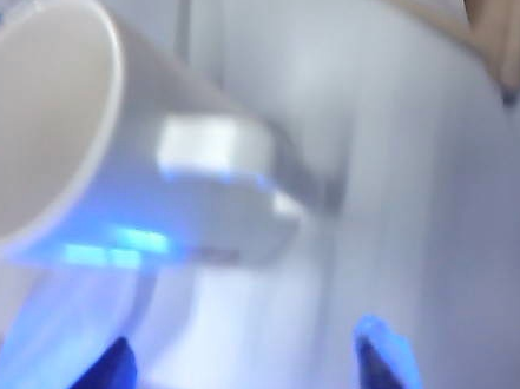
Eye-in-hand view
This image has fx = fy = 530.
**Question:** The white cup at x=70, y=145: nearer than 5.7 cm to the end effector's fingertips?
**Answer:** no

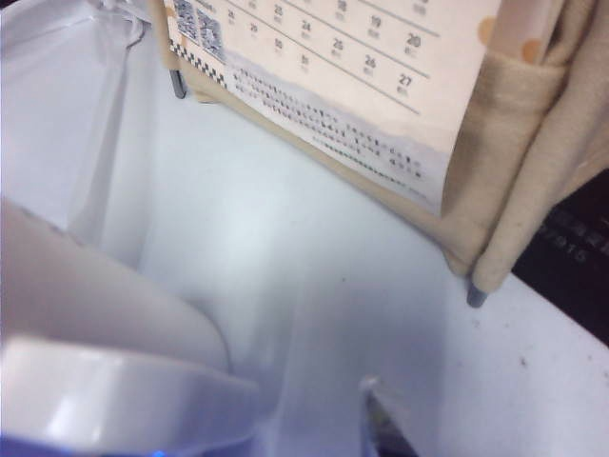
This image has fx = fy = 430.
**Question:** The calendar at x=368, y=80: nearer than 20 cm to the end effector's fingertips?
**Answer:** yes

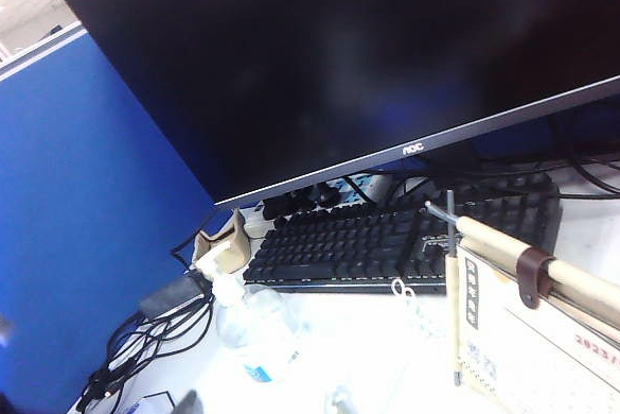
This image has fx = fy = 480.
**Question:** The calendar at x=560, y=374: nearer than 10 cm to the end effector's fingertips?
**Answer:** no

